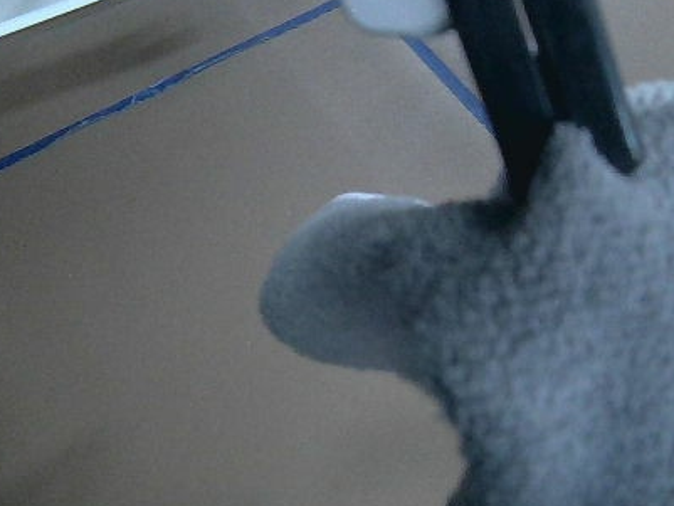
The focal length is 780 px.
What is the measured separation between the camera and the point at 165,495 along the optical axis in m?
0.381

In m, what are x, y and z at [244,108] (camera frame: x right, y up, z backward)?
(-0.060, 0.094, -0.516)

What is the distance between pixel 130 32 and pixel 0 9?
109 mm

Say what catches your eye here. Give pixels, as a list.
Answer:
- cloth (599, 404)

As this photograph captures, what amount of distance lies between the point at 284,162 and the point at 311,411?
0.166 m

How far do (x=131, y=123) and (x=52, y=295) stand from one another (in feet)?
0.427

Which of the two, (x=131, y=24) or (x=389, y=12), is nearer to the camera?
(x=389, y=12)

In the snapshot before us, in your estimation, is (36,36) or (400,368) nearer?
(400,368)

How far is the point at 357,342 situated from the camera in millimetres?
148

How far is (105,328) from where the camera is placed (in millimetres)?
438

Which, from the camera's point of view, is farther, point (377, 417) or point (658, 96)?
point (377, 417)

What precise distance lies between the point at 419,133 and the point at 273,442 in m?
0.212

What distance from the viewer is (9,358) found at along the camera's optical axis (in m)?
0.436

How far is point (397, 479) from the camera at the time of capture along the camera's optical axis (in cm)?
36.9

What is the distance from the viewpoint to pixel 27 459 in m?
0.402

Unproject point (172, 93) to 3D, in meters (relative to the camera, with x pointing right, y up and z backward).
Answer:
(-0.109, 0.106, -0.532)

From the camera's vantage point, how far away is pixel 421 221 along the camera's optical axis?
138mm

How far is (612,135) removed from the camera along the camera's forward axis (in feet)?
0.410
